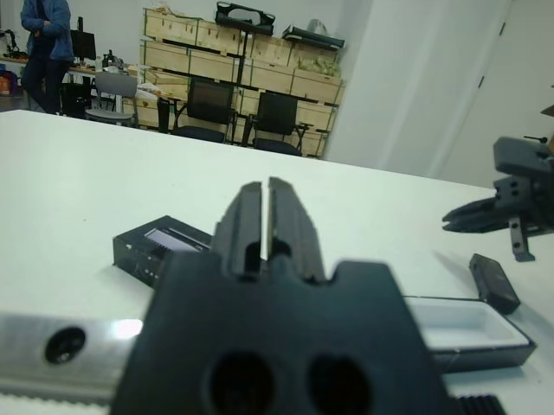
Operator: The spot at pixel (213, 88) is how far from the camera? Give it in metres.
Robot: It's 2.375m away.
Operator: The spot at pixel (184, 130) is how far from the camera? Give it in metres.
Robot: It's 2.274m away.
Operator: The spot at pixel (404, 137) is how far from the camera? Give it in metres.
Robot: It's 2.715m away.
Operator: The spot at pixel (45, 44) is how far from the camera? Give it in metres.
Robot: It's 2.146m away.
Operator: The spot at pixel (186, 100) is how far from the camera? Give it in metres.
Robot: It's 2.438m away.
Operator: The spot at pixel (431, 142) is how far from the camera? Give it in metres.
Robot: It's 2.734m away.
